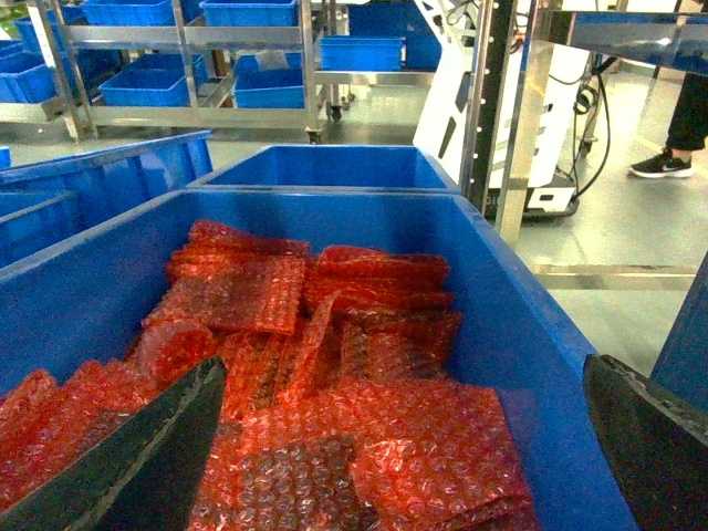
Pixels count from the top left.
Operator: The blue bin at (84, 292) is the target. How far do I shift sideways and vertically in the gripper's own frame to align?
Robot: left by 23 cm / down by 12 cm
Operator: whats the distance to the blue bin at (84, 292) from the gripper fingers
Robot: 34 cm
